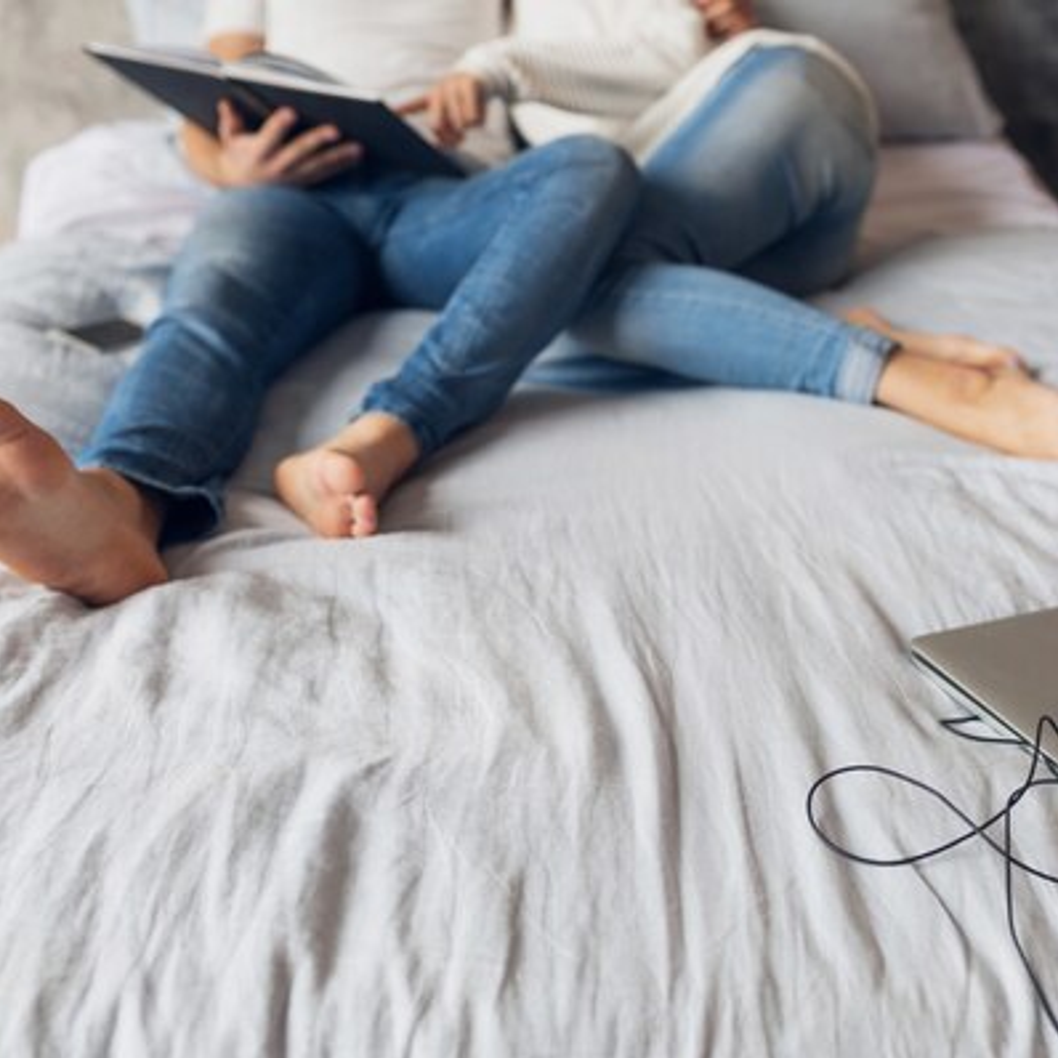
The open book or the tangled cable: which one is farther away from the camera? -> The open book.
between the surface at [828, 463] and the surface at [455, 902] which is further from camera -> The surface at [828, 463].
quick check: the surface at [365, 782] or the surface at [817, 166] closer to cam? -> The surface at [365, 782].
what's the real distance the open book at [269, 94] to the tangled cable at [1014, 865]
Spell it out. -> Four feet.
